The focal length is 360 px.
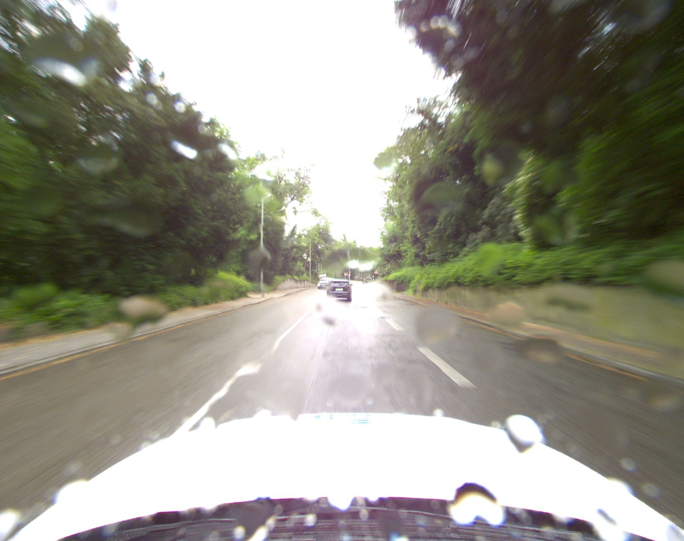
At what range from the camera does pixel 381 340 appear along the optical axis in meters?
9.24

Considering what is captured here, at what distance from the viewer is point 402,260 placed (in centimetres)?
4788

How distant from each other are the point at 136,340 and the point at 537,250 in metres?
13.3

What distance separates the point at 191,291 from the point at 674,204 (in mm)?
19948

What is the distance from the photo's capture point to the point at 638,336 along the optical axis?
7.59 metres

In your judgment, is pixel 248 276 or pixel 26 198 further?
pixel 248 276

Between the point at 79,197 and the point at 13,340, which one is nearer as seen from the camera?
the point at 13,340

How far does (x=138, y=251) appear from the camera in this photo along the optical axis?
562 inches

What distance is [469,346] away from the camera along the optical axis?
27.9ft

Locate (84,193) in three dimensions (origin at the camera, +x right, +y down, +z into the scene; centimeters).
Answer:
(-786, -232, 1100)

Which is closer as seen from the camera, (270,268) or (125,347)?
(125,347)

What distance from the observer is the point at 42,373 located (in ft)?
21.5

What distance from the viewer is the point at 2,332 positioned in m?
8.75

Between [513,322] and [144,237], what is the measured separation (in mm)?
14125

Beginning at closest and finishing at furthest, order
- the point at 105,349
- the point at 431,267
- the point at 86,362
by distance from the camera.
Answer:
the point at 86,362 → the point at 105,349 → the point at 431,267

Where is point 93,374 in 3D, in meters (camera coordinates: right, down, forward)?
(-4.37, 1.81, 6.30)

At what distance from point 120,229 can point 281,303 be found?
43.0ft

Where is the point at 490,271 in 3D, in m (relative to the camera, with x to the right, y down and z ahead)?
(5.99, 0.04, 14.68)

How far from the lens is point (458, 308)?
18.4 metres

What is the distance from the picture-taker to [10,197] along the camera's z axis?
8582mm

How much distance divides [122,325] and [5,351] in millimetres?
4474

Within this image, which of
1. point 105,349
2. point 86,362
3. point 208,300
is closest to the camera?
point 86,362

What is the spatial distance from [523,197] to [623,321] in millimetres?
5141
